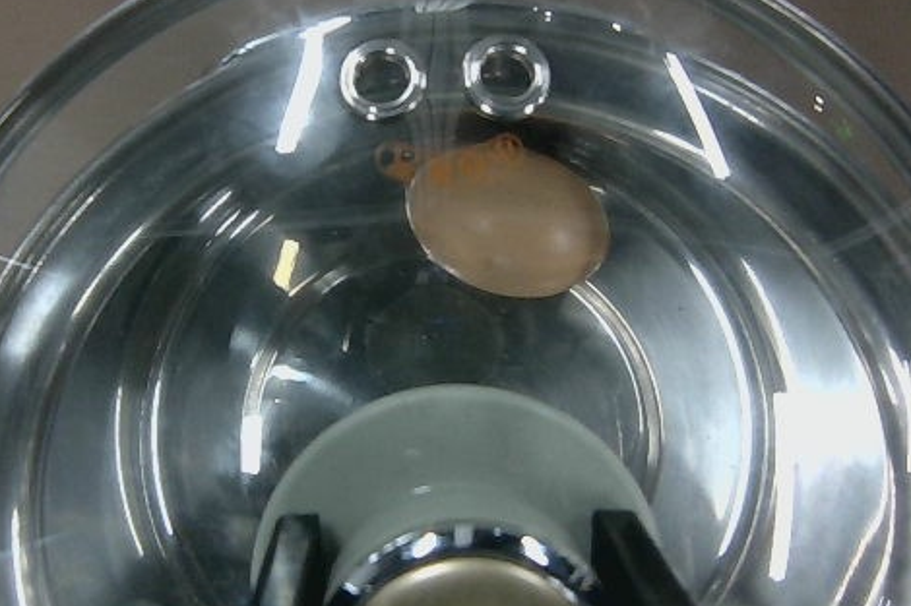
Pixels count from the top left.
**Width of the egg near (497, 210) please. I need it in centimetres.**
5.8 cm

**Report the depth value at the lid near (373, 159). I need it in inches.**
9.4 in

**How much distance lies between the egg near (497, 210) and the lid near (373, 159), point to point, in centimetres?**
3.9 cm

